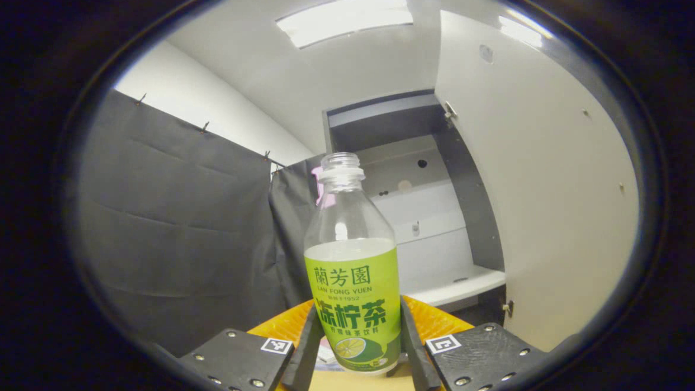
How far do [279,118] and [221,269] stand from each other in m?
2.343

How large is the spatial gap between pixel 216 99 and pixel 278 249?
1922 millimetres

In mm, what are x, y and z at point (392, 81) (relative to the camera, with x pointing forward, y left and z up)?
(1832, -514, 1547)

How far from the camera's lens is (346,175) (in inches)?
4.43

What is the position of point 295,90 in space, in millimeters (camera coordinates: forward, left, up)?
(1947, 650, 1462)

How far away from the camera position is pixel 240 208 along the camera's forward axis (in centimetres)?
106.3

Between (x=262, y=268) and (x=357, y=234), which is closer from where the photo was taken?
(x=357, y=234)

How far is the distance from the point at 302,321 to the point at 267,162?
1.570 meters

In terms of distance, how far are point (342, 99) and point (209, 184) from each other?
77.66 inches

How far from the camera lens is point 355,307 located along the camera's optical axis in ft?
0.265

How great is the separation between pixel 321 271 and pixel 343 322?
0.036m

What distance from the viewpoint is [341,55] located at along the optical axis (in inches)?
57.74

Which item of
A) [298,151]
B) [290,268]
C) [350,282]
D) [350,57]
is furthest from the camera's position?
[298,151]

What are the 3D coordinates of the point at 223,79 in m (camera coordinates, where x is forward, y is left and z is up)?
(1.526, 1.556, 1.643)

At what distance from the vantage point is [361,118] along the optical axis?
61.3 cm

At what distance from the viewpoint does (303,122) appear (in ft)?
8.239

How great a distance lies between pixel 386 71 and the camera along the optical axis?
1671 mm

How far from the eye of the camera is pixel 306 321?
0.272 feet

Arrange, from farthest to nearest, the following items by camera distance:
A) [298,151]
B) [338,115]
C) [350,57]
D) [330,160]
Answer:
1. [298,151]
2. [350,57]
3. [338,115]
4. [330,160]

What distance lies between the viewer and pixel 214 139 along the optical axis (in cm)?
107.3

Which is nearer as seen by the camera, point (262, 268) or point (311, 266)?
point (311, 266)

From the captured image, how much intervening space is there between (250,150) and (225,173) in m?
0.403

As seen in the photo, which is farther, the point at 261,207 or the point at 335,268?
the point at 261,207
